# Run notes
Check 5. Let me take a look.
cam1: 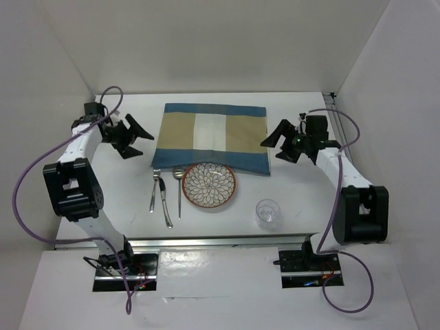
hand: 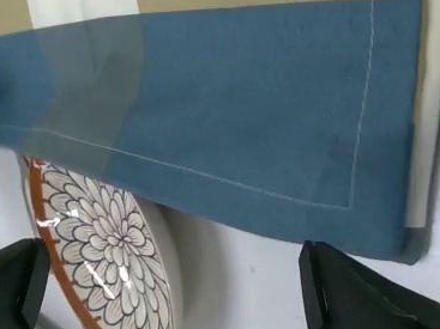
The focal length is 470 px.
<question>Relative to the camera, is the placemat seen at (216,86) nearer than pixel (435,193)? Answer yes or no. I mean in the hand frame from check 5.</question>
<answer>no</answer>
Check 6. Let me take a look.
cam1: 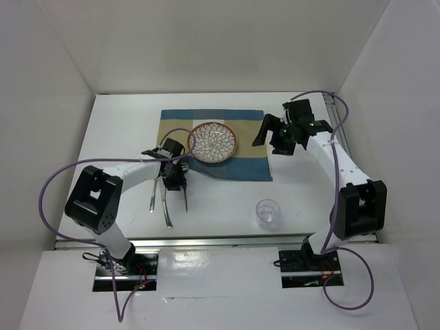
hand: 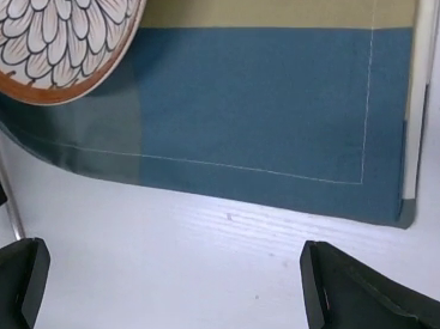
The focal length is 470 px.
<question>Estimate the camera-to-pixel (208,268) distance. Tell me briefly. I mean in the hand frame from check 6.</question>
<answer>Pixel (208,268) appears at a camera distance of 34.6 centimeters.</answer>
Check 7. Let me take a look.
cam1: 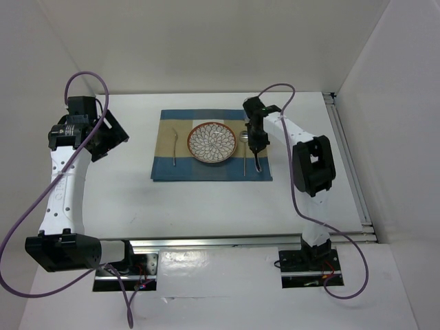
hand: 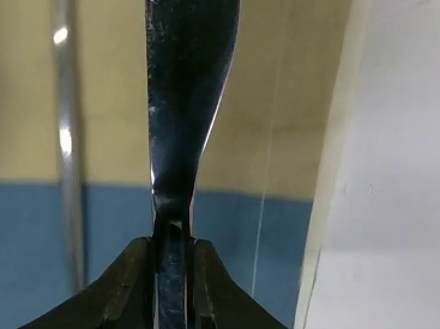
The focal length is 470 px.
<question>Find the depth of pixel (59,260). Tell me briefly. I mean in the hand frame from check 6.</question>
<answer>The distance between the lens and pixel (59,260) is 42.6 centimeters.</answer>
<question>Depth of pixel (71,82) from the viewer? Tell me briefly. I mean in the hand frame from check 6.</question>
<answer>Pixel (71,82) appears at a camera distance of 31.8 centimeters.</answer>
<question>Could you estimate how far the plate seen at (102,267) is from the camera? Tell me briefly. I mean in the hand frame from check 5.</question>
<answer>The plate seen at (102,267) is at a depth of 42.0 centimeters.</answer>
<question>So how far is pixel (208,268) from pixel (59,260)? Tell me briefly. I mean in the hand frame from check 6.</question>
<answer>The segment joining pixel (208,268) and pixel (59,260) has a length of 16.3 centimeters.</answer>
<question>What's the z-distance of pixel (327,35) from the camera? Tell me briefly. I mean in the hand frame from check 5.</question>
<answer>Pixel (327,35) lies at roughly 20.1 centimeters from the camera.</answer>
